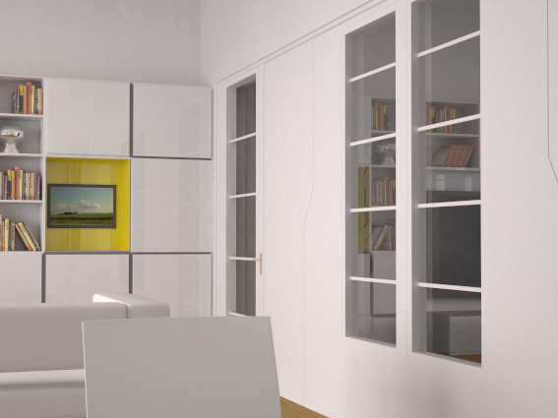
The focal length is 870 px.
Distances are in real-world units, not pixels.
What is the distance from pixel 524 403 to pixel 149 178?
442 cm

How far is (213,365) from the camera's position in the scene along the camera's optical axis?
2.11 metres

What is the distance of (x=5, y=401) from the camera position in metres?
3.36

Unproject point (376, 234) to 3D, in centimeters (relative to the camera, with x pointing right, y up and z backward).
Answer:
(56, -15, -509)

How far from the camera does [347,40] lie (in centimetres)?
541

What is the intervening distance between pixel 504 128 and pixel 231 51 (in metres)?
3.76

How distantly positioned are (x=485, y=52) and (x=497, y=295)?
111 centimetres

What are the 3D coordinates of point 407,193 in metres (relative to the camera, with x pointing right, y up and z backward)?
(0.68, 0.08, -4.70)

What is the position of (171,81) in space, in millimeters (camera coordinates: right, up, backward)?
(-990, 1180, -8009)

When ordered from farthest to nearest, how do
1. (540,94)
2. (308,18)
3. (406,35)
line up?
(308,18), (406,35), (540,94)

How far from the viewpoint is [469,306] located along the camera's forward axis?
13.9 feet

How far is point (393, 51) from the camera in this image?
4.95 meters

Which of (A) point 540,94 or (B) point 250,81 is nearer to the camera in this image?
(A) point 540,94

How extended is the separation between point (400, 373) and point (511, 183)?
4.41 feet

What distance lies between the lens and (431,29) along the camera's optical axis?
460 cm

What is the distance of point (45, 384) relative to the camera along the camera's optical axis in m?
3.51

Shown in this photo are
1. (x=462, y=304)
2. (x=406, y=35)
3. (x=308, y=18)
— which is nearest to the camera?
(x=462, y=304)

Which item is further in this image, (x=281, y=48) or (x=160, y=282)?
(x=160, y=282)

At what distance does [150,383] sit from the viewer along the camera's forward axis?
2.04 m

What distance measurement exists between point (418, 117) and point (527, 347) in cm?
144

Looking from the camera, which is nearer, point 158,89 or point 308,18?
point 308,18

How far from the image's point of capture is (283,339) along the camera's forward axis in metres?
6.20

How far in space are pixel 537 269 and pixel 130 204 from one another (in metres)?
4.41
